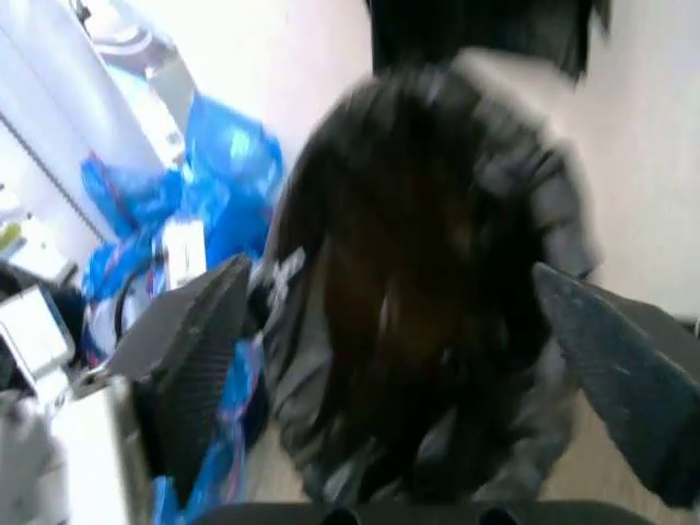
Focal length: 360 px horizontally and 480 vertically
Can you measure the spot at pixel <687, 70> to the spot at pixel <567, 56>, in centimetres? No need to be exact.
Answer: About 10 centimetres apart.
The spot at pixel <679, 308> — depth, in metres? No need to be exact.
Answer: Maybe 0.44 metres.
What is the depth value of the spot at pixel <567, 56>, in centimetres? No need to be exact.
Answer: It's 37 centimetres away.
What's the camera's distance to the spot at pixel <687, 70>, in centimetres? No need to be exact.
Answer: I'd estimate 33 centimetres.
